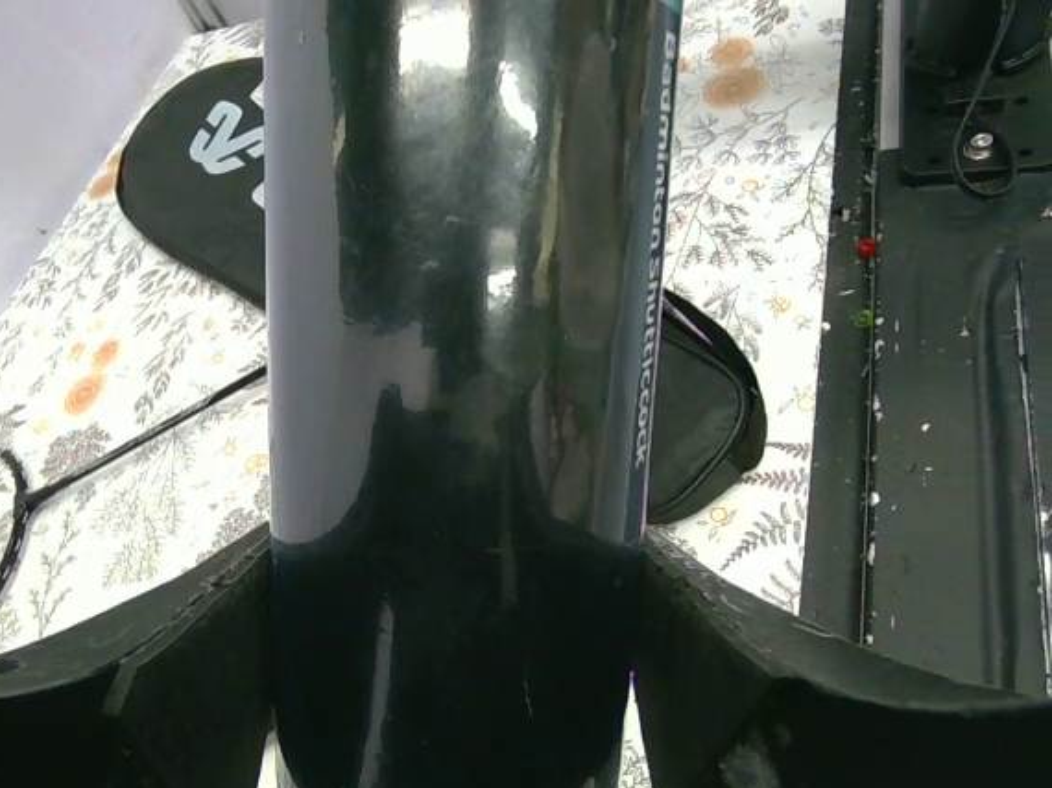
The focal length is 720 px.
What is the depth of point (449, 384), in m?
0.095
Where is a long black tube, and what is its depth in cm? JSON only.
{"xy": [467, 165], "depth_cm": 9.0}
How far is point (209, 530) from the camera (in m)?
0.448
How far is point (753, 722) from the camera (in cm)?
8.4
